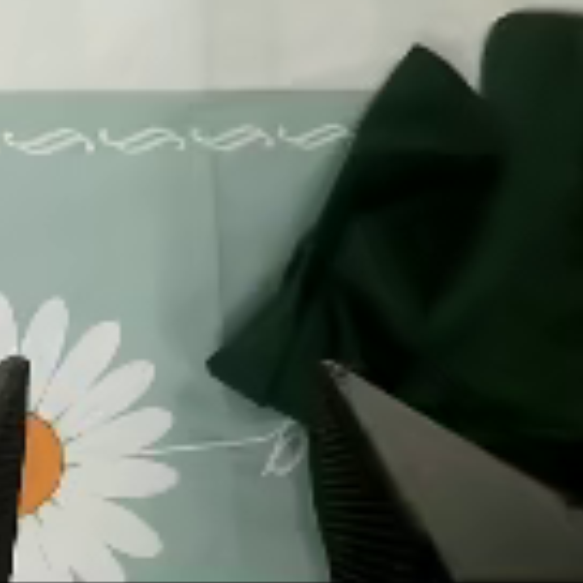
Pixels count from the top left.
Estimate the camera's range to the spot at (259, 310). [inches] About 15.3 inches from the camera.
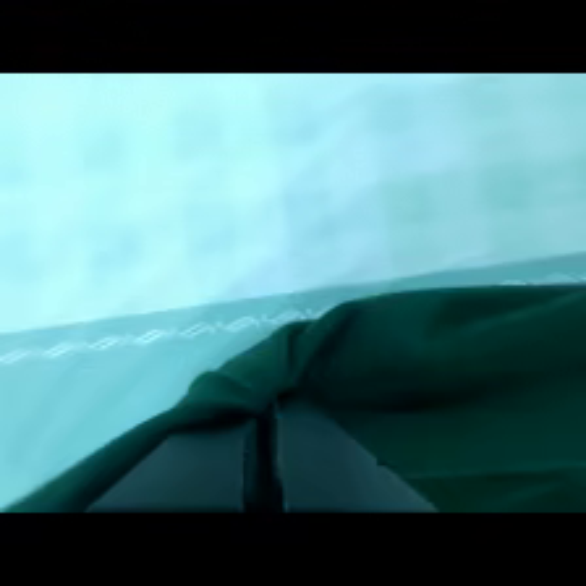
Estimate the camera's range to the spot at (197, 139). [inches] About 20.0 inches from the camera.
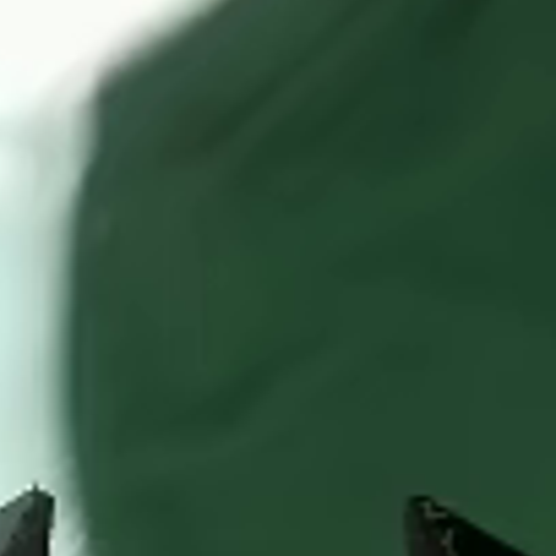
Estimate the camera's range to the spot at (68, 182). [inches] About 10.8 inches from the camera.
